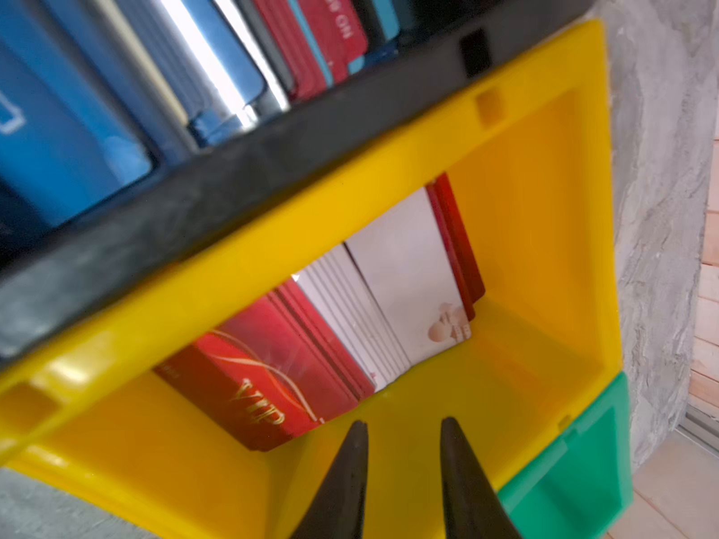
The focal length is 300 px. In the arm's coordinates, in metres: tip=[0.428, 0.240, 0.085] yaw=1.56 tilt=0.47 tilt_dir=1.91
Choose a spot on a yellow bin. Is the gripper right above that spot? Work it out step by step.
Yellow bin: pixel (91, 425)
Going straight down, the gripper lands at: (352, 351)
Error right in the picture ~ -0.081 m
Error up in the picture ~ 0.011 m (measured parallel to the ground, though from here the point appears below the landing spot)
Picture right, in the arm's axes = (cos(yaw), sin(yaw)) = (cos(1.56), sin(1.56)) = (0.011, 1.000)
Picture up, in the arm's axes = (-sin(yaw), cos(yaw)) = (-1.000, 0.011)
Move = error right * picture right + error up * picture up = -0.081 * (0.011, 1.000) + 0.011 * (-1.000, 0.011) = (-0.012, -0.081) m
Target = tip + move = (0.428, 0.240) + (-0.012, -0.081) = (0.416, 0.159) m
Length of the move = sqrt((-0.012)**2 + (-0.081)**2) = 0.082 m
Lined up (within 0.02 m)? 0.082 >= 0.02, so no
